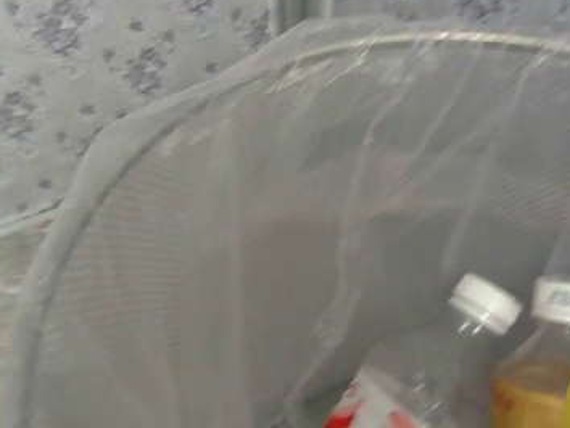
The lateral move that lines the hand up with the labelled bottle @ <408, 427> is 2.9 in to the right.
The range from the camera to the labelled bottle @ <408, 427> is 11.5 in.
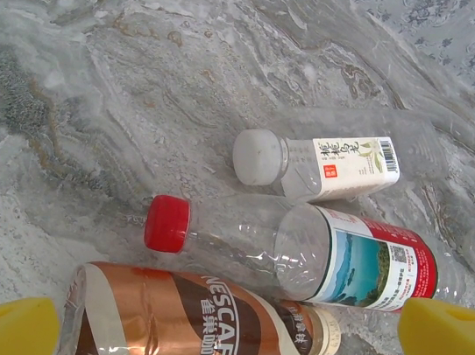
The lateral move that lines the hand up with the red-cap bottle @ <166, 226> is 1.3 in to the left.
The range from the camera to the brown bottle @ <154, 331> is 5.7 in.
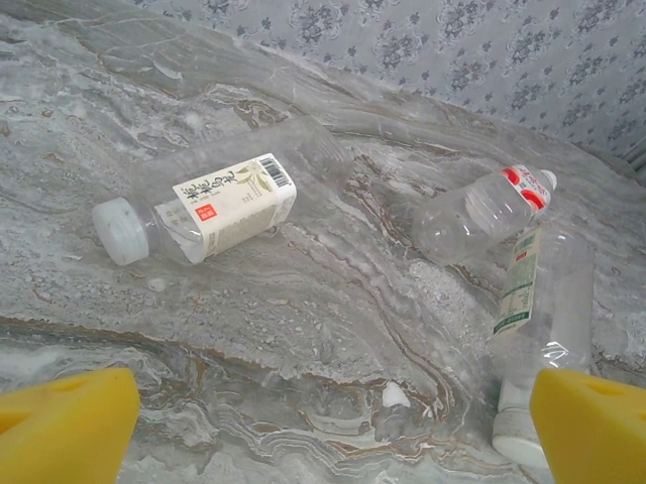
The lateral move that lines the hand up with the white-capped labelled bottle @ <543, 323> is 6.1 in to the right.
The range from the camera to the white-capped labelled bottle @ <543, 323> is 11.4 in.
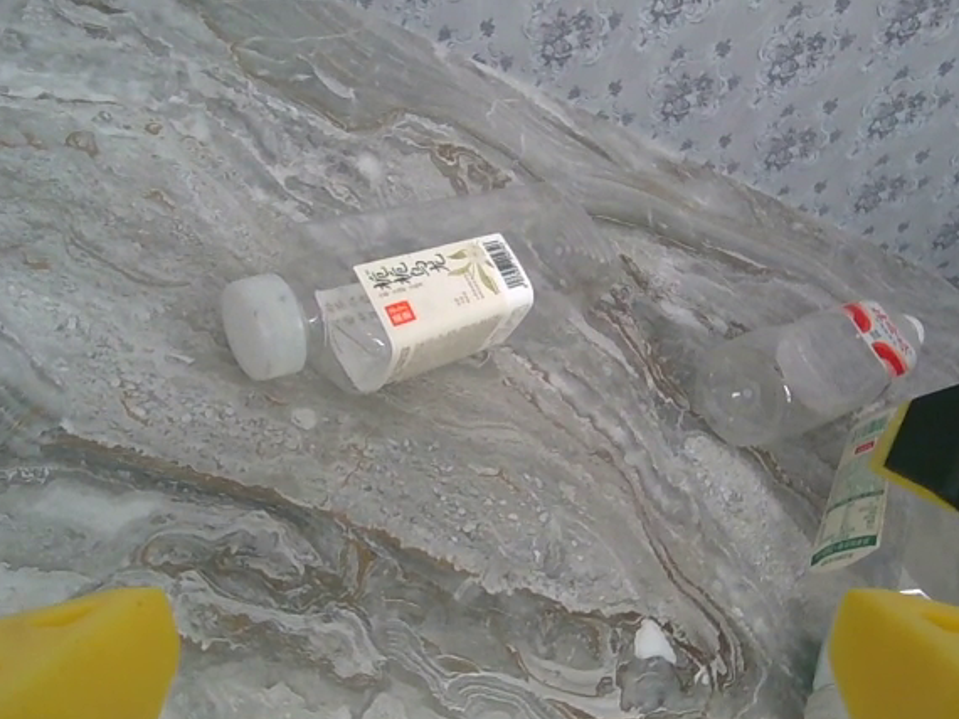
The lateral move that lines the hand up with the bottle @ <774, 384> is 5.6 in to the right.
The range from the camera to the bottle @ <774, 384> is 13.3 in.
